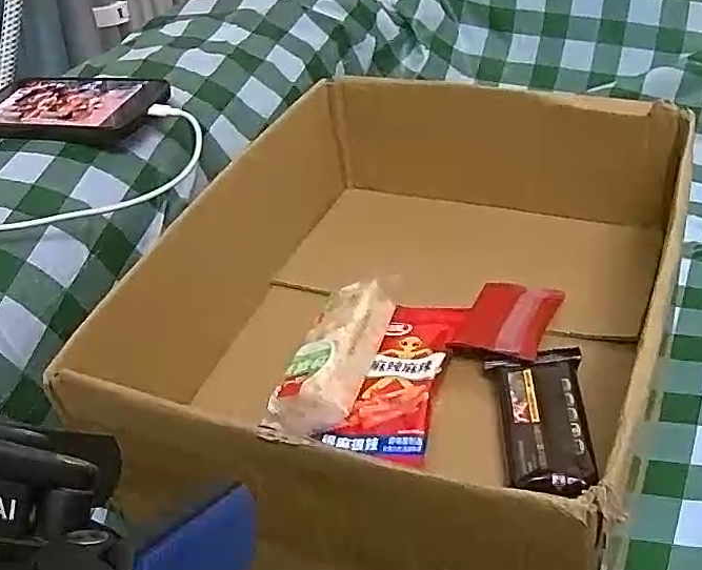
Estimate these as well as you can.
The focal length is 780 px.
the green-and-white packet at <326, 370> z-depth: 0.431m
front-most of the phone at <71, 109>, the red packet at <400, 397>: The red packet
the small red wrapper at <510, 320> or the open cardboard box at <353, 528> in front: The open cardboard box
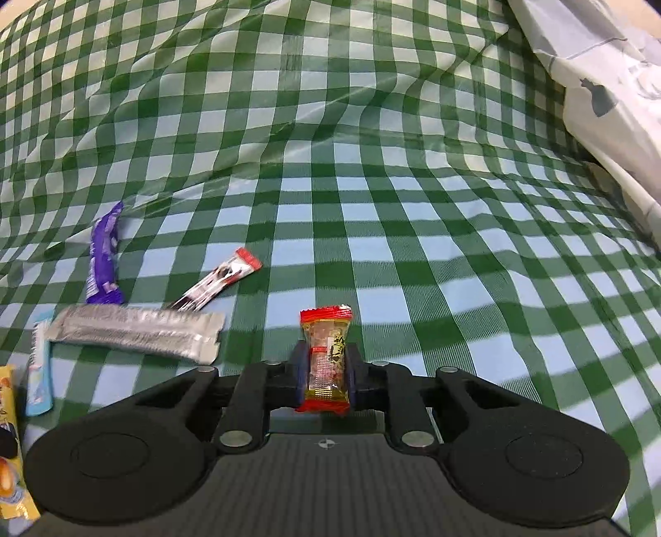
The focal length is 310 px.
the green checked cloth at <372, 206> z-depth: 0.286m
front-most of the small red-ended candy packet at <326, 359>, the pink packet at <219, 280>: The small red-ended candy packet
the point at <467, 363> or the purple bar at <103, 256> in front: The point at <467, 363>
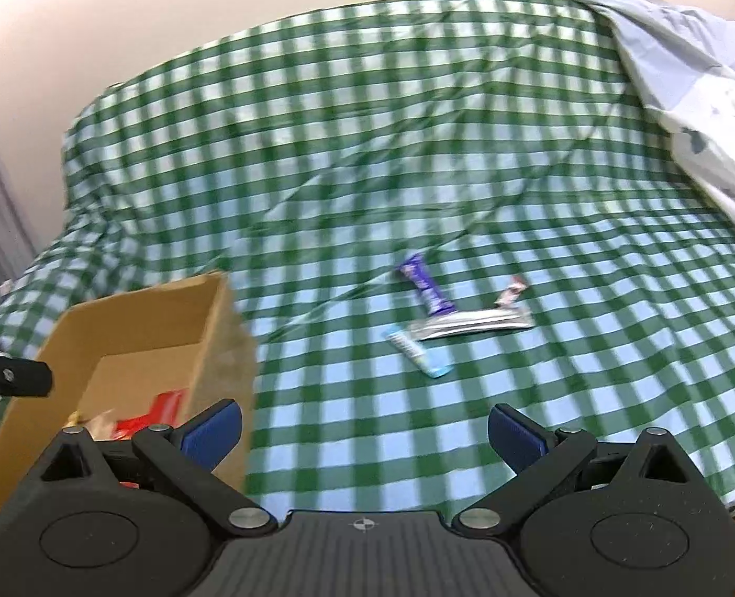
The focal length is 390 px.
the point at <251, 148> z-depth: 0.650m
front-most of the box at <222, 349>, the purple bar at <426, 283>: The box
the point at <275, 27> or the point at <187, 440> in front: The point at <187, 440>
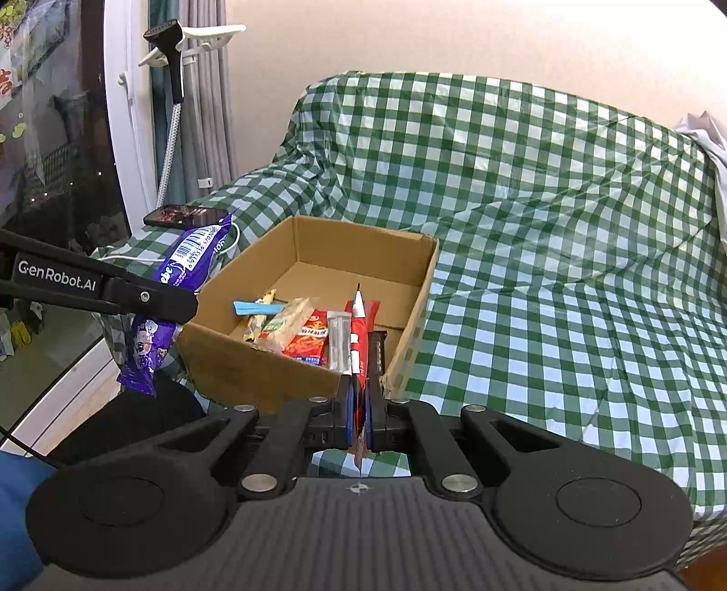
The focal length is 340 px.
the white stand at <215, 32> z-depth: 0.595m
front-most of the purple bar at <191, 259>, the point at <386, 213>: The purple bar at <191, 259>
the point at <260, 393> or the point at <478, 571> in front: The point at <478, 571>
